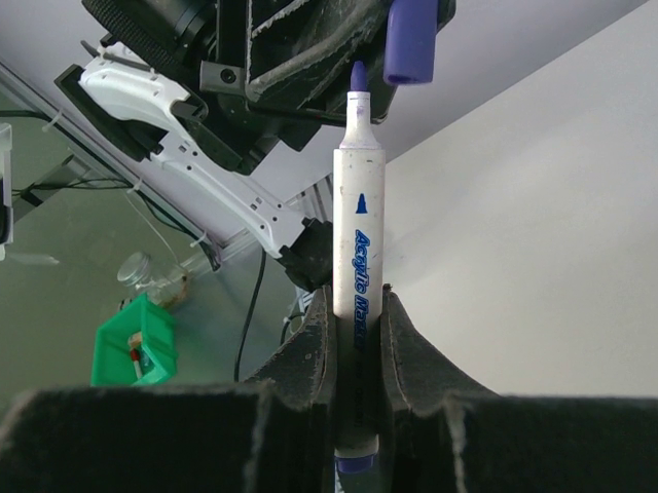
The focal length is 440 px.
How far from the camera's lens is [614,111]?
60.5cm

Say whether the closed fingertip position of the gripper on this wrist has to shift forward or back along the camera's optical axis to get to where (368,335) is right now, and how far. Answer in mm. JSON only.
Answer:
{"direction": "back", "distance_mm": 48}

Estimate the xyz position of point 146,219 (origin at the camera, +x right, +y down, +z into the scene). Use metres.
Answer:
(-0.368, -0.055, 0.933)

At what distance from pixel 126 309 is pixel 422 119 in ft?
2.175

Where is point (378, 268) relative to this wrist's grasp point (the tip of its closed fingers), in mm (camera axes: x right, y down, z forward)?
(2, -11, -36)

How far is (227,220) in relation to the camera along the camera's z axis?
36.02 inches

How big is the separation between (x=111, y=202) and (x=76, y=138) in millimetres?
230

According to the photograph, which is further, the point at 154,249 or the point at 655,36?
the point at 154,249

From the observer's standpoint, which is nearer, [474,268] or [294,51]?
[294,51]

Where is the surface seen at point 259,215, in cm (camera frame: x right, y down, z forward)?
(-8.4, -3.8, 55.3)

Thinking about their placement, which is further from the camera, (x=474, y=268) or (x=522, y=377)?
(x=474, y=268)

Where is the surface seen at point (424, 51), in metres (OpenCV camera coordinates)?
(0.023, -0.048, 0.107)

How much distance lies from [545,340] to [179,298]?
2.276 feet

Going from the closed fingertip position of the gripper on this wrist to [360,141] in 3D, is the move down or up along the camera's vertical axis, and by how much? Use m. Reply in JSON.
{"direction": "up", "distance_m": 0.042}

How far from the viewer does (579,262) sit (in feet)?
1.647

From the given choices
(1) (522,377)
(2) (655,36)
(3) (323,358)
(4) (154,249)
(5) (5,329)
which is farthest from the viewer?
(5) (5,329)

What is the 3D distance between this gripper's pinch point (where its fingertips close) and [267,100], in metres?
0.083

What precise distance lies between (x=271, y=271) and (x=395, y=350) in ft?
2.409

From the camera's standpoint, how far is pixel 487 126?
2.410ft

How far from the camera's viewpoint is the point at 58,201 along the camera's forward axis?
98.2cm

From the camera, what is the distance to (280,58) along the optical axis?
6.60 inches

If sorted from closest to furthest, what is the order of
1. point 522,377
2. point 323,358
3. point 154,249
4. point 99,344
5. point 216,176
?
point 323,358, point 522,377, point 216,176, point 99,344, point 154,249

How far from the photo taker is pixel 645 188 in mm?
509

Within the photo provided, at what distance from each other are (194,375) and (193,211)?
1.028 feet

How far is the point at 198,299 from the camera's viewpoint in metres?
0.894

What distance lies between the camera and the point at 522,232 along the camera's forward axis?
570 mm

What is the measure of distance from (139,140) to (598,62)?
693 mm
